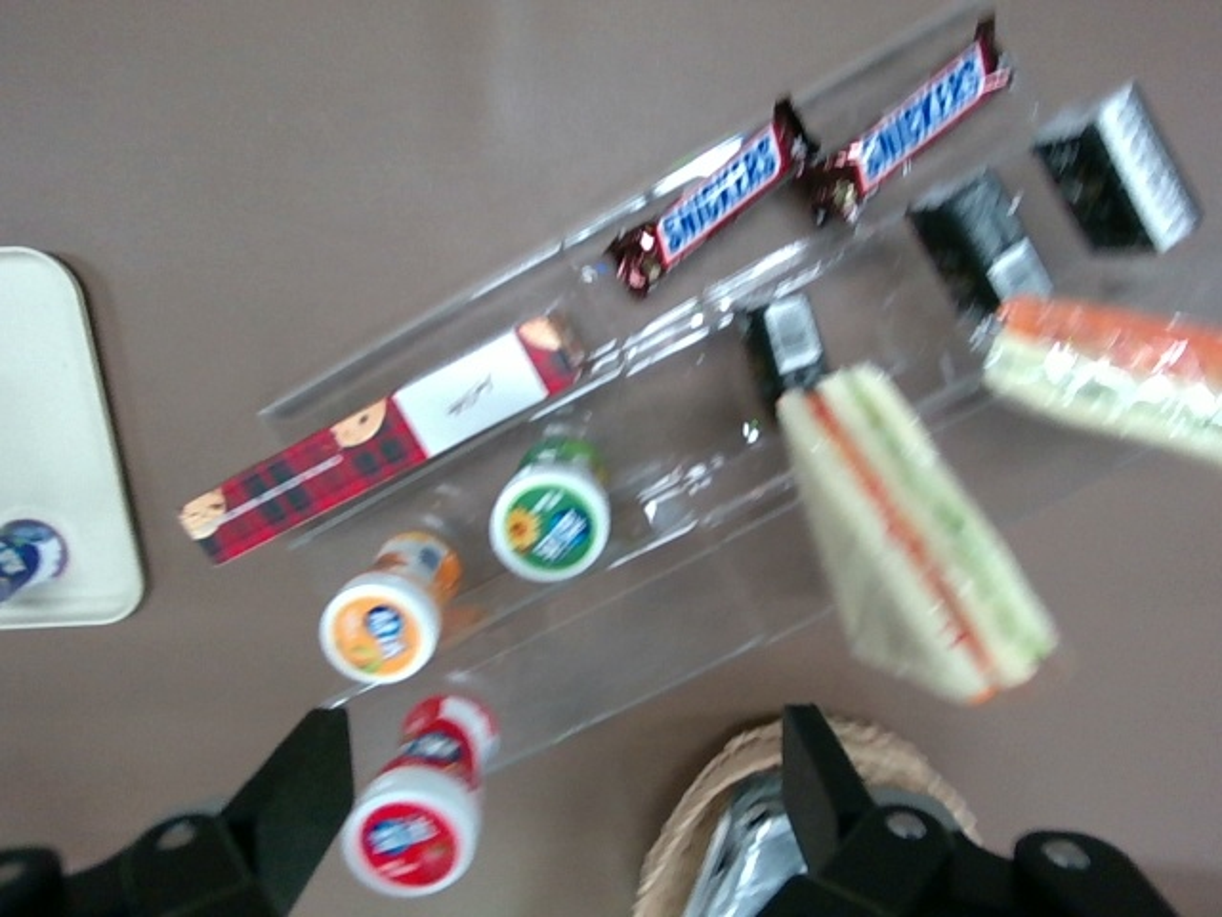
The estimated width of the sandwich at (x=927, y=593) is 7.7 cm.
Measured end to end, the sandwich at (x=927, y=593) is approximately 14.7 cm.
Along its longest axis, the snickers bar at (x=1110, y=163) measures 7.4 cm.
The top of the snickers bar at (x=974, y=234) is 14.4 cm above the tabletop.
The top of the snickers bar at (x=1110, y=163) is 14.2 cm above the tabletop.
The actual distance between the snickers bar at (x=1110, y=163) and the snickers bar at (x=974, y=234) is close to 6.9 cm.
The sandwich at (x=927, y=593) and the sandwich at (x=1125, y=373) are 12.7 cm apart.
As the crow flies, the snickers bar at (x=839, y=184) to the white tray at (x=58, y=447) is 55.5 cm.
